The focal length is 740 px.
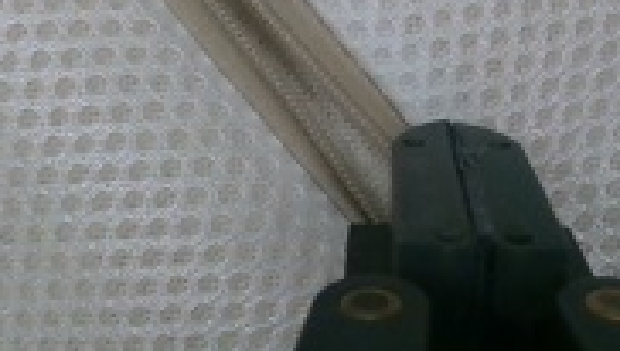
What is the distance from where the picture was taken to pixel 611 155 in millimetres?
94

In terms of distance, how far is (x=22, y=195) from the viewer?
0.123m

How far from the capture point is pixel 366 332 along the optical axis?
0.209 ft

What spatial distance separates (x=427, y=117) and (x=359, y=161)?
0.011 metres

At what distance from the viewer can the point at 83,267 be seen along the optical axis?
4.44 inches

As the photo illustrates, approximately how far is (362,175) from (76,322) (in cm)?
5.2

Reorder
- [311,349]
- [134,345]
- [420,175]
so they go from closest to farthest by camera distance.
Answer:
[311,349] → [420,175] → [134,345]

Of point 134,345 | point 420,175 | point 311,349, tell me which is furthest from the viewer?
point 134,345

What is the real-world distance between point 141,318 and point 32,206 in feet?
0.091

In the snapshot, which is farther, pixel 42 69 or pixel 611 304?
pixel 42 69

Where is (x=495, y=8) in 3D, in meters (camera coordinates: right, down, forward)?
(0.028, -0.025, 0.108)

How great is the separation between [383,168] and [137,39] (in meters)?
0.045

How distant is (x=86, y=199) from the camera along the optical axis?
10.5 centimetres

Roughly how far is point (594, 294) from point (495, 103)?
0.121ft

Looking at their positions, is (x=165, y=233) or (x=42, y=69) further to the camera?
(x=42, y=69)

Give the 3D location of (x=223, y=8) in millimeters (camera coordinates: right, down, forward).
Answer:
(-12, -23, 103)

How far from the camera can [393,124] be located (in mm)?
97

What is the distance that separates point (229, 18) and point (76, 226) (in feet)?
0.120

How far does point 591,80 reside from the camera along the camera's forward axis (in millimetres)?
98

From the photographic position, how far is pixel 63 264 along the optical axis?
117mm

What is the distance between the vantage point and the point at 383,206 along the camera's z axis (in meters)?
0.097

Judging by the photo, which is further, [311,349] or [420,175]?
[420,175]

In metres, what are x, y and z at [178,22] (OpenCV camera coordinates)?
(-0.019, -0.022, 0.110)
